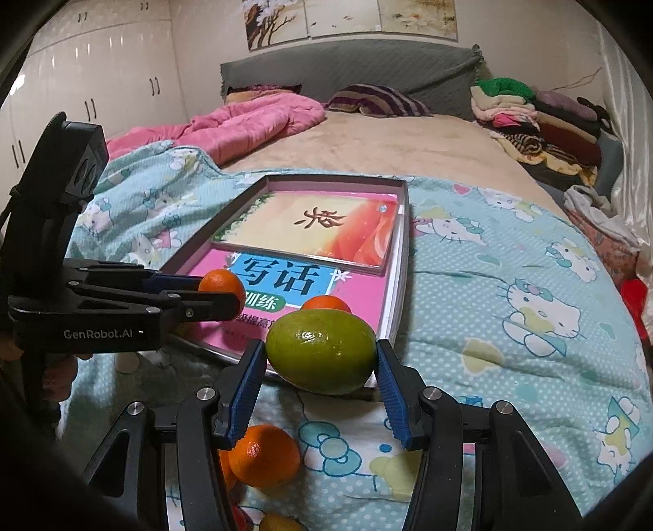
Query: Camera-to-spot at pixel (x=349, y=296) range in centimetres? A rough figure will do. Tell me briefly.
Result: The camera is 21 centimeters from the spot at pixel (x=349, y=296).
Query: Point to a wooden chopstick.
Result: I don't see any wooden chopstick in this image.
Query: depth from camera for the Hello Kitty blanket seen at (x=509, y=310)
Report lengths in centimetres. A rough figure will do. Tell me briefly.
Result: Approximately 17 centimeters.
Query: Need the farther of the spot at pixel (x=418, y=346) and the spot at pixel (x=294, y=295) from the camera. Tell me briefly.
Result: Farther: the spot at pixel (x=294, y=295)
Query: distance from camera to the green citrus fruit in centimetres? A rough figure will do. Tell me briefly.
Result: That's 10 centimeters.
